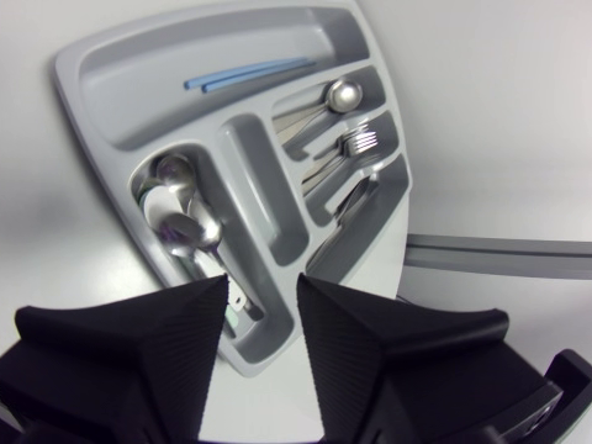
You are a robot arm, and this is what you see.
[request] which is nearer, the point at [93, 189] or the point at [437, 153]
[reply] the point at [93, 189]
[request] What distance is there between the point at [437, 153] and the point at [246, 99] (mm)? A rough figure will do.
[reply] 596 millimeters
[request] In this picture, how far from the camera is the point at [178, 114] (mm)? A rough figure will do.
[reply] 190 millimeters
